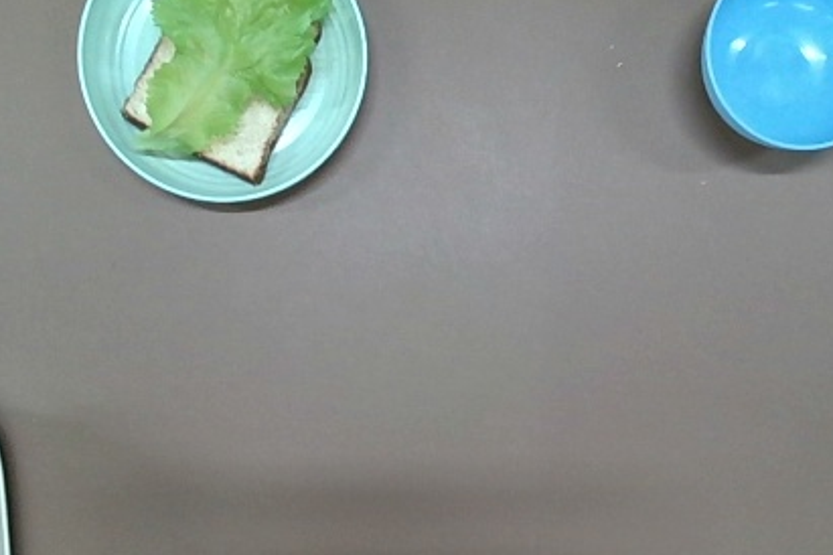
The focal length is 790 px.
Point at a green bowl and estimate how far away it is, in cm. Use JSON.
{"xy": [118, 29], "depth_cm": 54.5}
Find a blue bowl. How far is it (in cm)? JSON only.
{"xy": [807, 31], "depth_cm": 54.7}
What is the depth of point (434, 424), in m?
0.57
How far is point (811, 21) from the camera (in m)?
0.54
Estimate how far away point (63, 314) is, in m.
0.57
